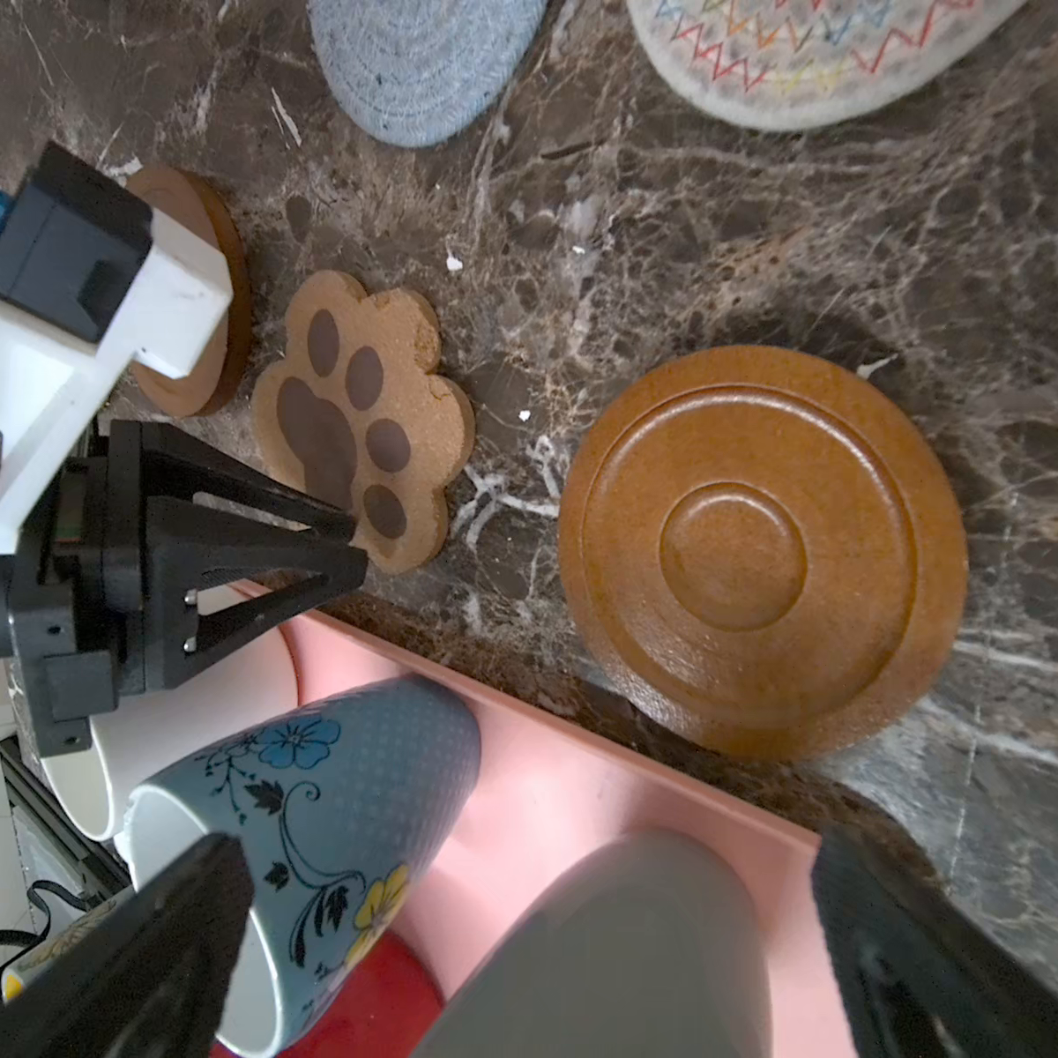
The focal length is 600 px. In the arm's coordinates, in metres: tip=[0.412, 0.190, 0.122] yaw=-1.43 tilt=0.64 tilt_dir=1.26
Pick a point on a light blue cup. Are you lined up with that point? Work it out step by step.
Light blue cup: pixel (341, 787)
Where the gripper would land if lowered vertically: (710, 645)
Offset right in the image ≈ -0.091 m
Offset up in the image ≈ -0.041 m
Image right, in the arm's axes = (cos(yaw), sin(yaw)) = (cos(-1.43), sin(-1.43)) = (0.140, -0.990)
Image up, in the arm's axes = (-sin(yaw), cos(yaw)) = (0.990, 0.140)
Move = offset right · image right + offset up · image up = -0.091 · (0.140, -0.990) + (-0.041) · (0.990, 0.140) = (-0.053, 0.084) m
Goal = tip + move = (0.412, 0.190) + (-0.053, 0.084) = (0.359, 0.274) m
Distance to move = √((-0.053)² + 0.084²) = 0.099 m
Lined up (within 0.02 m)? 0.099 ≥ 0.02, so no
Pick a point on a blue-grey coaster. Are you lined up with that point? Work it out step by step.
Blue-grey coaster: pixel (418, 60)
Where the gripper would land if lowered vertically: (710, 645)
Offset right in the image ≈ -0.105 m
Offset up in the image ≈ 0.168 m
Image right, in the arm's axes = (cos(yaw), sin(yaw)) = (cos(-1.43), sin(-1.43)) = (0.140, -0.990)
Image up, in the arm's axes = (-sin(yaw), cos(yaw)) = (0.990, 0.140)
Move = offset right · image right + offset up · image up = -0.105 · (0.140, -0.990) + 0.168 · (0.990, 0.140) = (0.152, 0.127) m
Goal = tip + move = (0.412, 0.190) + (0.152, 0.127) = (0.564, 0.317) m
Distance to move = √(0.152² + 0.127²) = 0.198 m
Lined up (within 0.02 m)? 0.198 ≥ 0.02, so no
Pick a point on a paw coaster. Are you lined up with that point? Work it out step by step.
Paw coaster: pixel (359, 424)
Where the gripper would land if lowered vertically: (710, 645)
Offset right in the image ≈ -0.145 m
Offset up in the image ≈ 0.057 m
Image right, in the arm's axes = (cos(yaw), sin(yaw)) = (cos(-1.43), sin(-1.43)) = (0.140, -0.990)
Image up, in the arm's axes = (-sin(yaw), cos(yaw)) = (0.990, 0.140)
Move = offset right · image right + offset up · image up = -0.145 · (0.140, -0.990) + 0.057 · (0.990, 0.140) = (0.036, 0.152) m
Goal = tip + move = (0.412, 0.190) + (0.036, 0.152) = (0.448, 0.342) m
Distance to move = √(0.036² + 0.152²) = 0.156 m
Lined up (within 0.02 m)? 0.156 ≥ 0.02, so no
